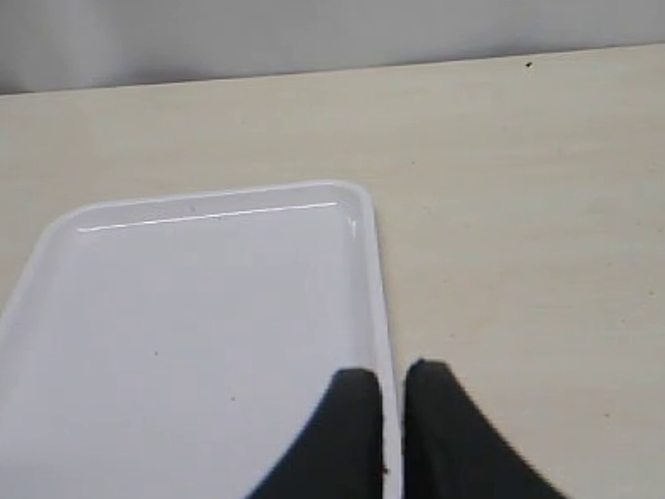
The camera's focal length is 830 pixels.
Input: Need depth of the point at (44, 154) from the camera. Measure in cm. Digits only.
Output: 61.4
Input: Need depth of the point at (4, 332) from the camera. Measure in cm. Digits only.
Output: 43.3
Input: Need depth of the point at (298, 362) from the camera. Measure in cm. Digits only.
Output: 40.2
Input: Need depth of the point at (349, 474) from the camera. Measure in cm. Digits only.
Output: 8.4
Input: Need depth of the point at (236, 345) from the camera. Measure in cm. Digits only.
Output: 41.8
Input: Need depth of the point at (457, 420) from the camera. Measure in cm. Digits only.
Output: 9.6
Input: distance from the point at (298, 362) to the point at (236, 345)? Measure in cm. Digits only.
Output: 3.6
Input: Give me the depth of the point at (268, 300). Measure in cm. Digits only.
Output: 44.4
